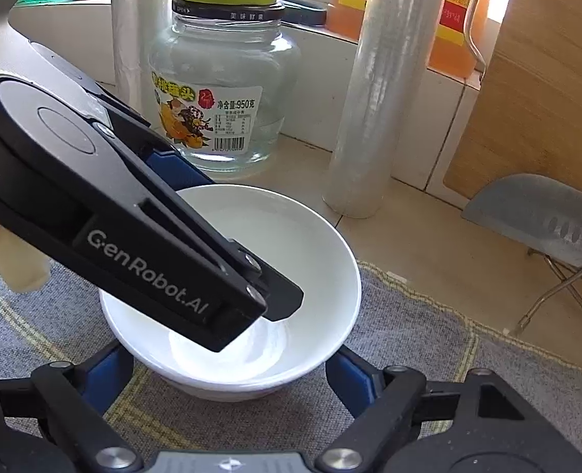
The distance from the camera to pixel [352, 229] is 27.4 cm.
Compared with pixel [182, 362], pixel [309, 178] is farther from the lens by 15.0 cm.
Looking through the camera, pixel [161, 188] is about 10.1 cm away.
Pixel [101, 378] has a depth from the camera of 9.8 cm.
